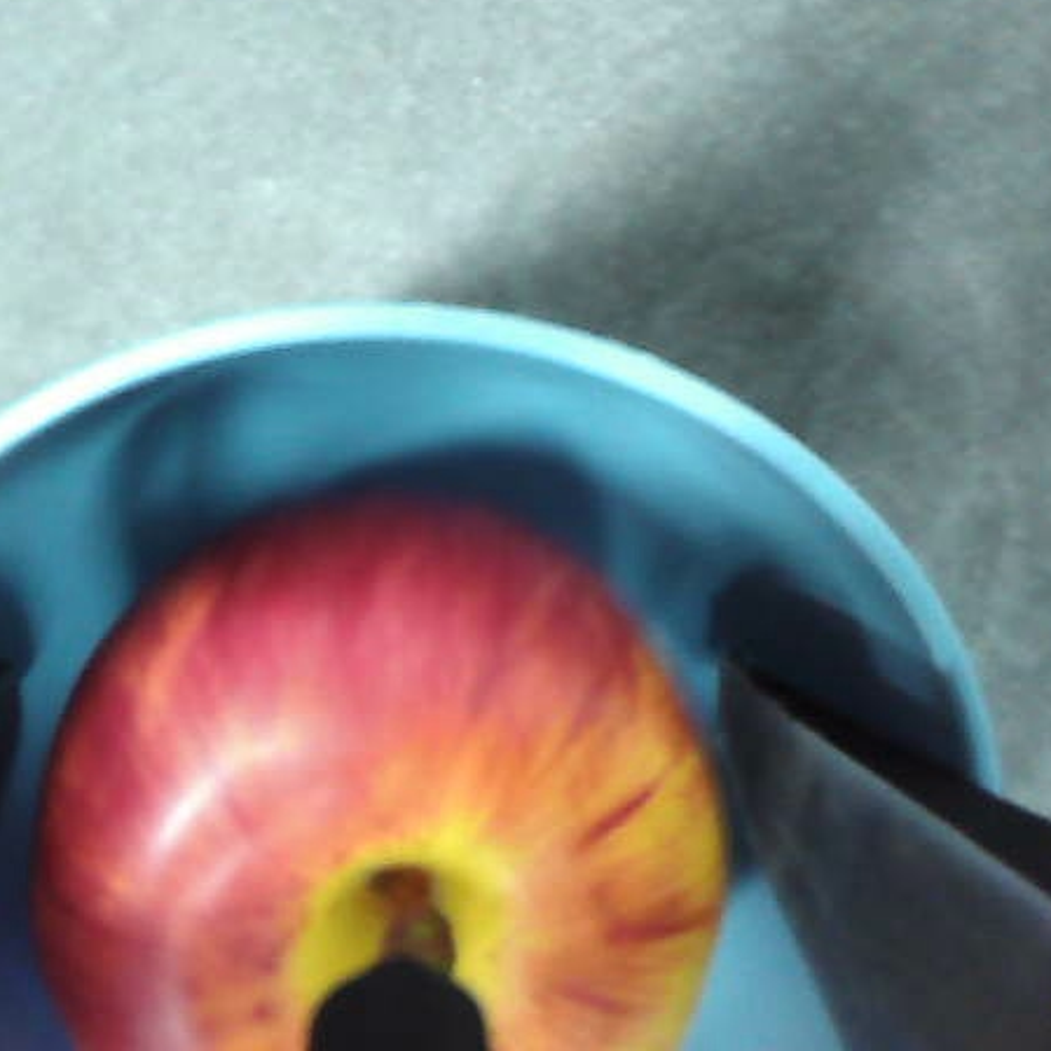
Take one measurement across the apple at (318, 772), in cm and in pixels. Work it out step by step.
True span ~ 6.4 cm
Opposite edges: (47, 772), (710, 772)
Apparent span = 710 - 47 = 663 px
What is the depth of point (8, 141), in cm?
15.5
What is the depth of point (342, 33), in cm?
14.7
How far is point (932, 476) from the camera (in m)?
0.15
